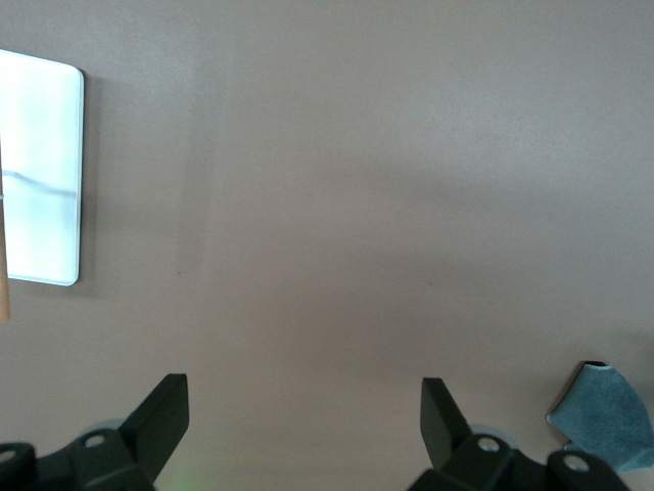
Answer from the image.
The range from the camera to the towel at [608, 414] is 576 mm.
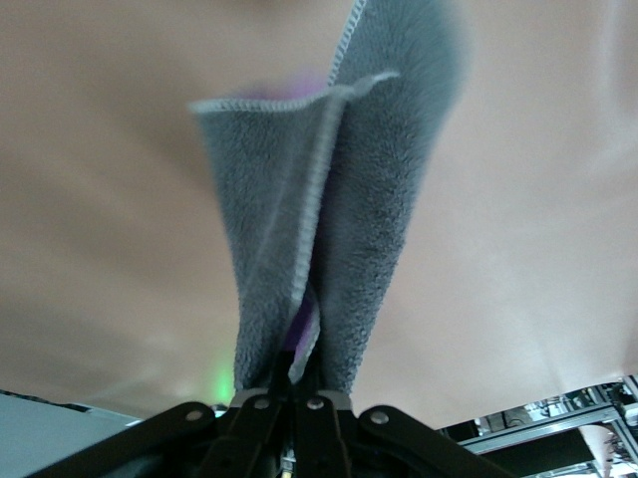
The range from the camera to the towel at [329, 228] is 176 mm.
